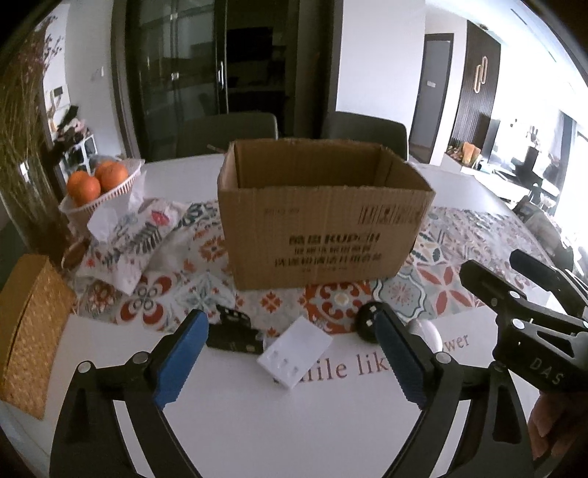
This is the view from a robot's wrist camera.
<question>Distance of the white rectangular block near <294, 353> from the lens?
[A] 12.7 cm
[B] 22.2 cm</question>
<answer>B</answer>
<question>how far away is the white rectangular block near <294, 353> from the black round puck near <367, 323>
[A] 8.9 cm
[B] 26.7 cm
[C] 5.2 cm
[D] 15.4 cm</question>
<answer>A</answer>
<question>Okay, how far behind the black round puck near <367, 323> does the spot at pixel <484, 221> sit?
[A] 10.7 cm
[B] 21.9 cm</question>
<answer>B</answer>
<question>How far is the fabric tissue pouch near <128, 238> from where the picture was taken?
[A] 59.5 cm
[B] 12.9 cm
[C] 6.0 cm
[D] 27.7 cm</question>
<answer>D</answer>
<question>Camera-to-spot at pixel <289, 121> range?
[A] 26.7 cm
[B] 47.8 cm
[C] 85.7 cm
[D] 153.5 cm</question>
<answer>D</answer>
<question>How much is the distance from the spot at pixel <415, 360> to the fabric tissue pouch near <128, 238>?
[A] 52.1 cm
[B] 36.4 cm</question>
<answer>B</answer>
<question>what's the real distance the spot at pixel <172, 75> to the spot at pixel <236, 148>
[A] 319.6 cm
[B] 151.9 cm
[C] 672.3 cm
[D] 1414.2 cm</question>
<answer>B</answer>
